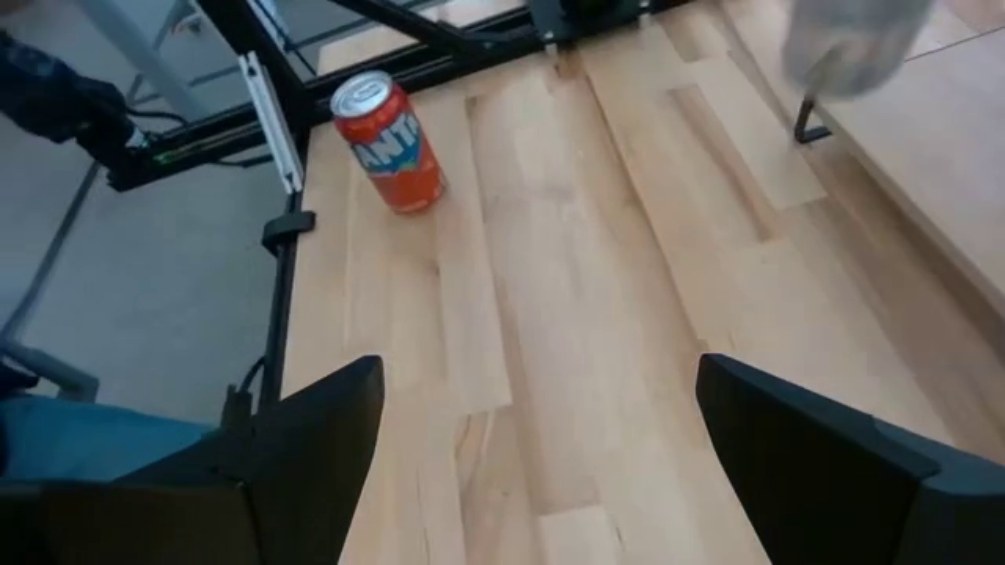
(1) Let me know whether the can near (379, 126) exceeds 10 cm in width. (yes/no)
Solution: no
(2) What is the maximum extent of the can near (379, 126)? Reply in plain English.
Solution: End to end, the can near (379, 126) spans about 12.9 cm.
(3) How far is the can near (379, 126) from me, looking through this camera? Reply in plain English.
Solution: Seen from the camera, the can near (379, 126) lies at a depth of 41.2 cm.
